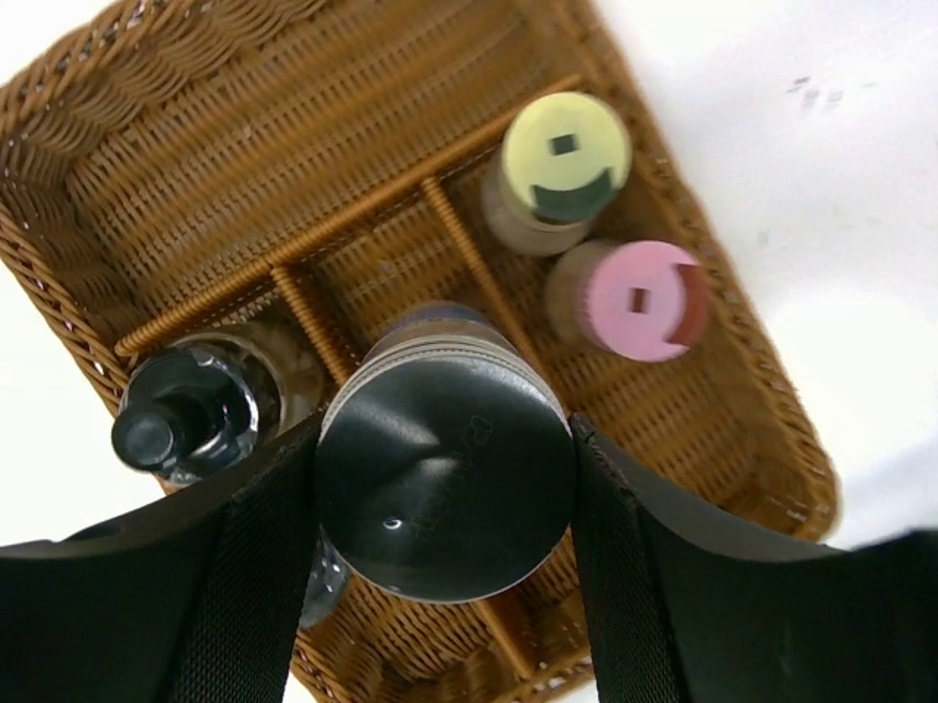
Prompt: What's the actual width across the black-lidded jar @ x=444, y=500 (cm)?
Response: roughly 6.0 cm

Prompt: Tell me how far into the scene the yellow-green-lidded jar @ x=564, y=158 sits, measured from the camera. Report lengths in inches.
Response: roughly 8.4 in

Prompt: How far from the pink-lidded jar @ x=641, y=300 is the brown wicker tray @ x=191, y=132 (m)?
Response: roughly 0.254 m

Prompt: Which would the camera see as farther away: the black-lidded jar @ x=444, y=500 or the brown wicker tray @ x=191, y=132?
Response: the brown wicker tray

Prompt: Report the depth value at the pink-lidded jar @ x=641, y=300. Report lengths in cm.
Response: roughly 22.1 cm

